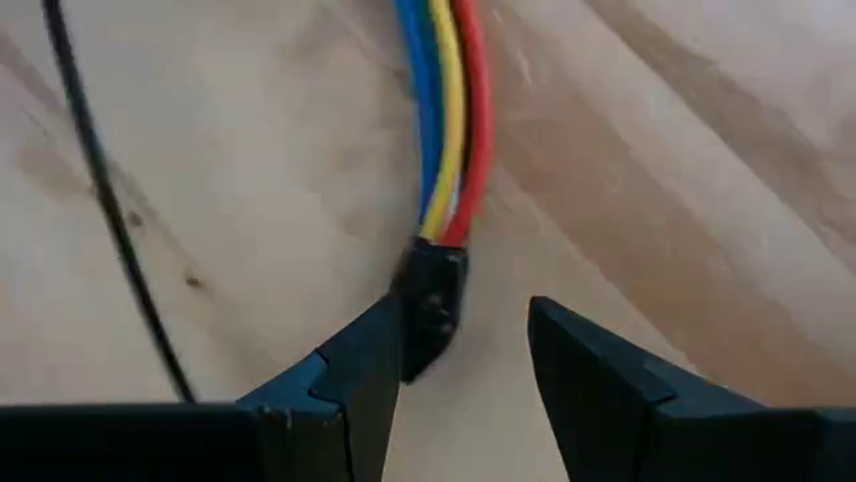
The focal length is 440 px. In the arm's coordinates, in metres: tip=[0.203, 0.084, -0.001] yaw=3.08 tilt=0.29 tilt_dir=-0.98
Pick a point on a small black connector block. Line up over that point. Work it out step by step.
Small black connector block: pixel (431, 301)
Going straight down, the gripper lands at: (476, 300)
Error right in the picture ~ -0.011 m
Error up in the picture ~ 0.003 m
Picture right, in the arm's axes = (cos(yaw), sin(yaw)) = (cos(3.08), sin(3.08)) = (-0.998, 0.062)
Picture up, in the arm's axes = (-sin(yaw), cos(yaw)) = (-0.062, -0.998)
Move = error right * picture right + error up * picture up = -0.011 * (-0.998, 0.062) + 0.003 * (-0.062, -0.998) = (0.011, -0.004) m
Target = tip + move = (0.203, 0.084) + (0.011, -0.004) = (0.214, 0.080) m
Length of the move = sqrt(0.011**2 + (-0.004)**2) = 0.012 m
Lined up before the move (within 0.02 m)? 0.012 < 0.02, so yes
